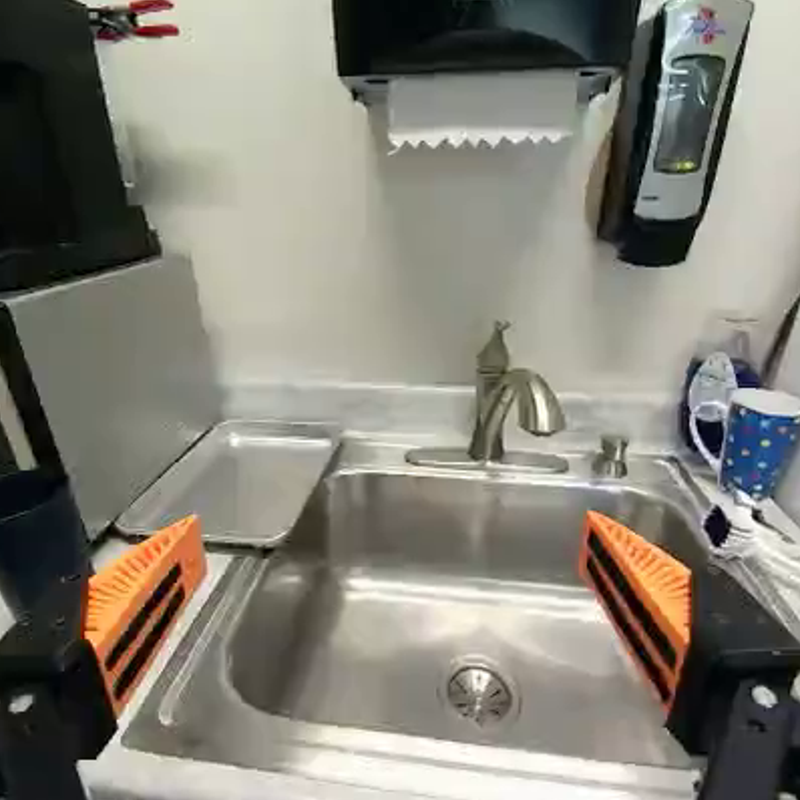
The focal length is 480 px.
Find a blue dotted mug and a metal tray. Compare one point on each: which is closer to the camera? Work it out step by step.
Blue dotted mug: pixel (764, 419), depth ≈ 62.8 cm
Metal tray: pixel (252, 473), depth ≈ 76.3 cm
Comparison: 62.8 < 76.3
Closer to the camera: blue dotted mug
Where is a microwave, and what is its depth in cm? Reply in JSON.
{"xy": [81, 378], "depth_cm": 54.6}
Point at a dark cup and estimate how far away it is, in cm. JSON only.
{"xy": [23, 527], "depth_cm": 41.4}
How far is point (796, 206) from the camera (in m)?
0.649
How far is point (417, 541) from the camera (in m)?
0.791
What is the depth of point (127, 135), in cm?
74.9
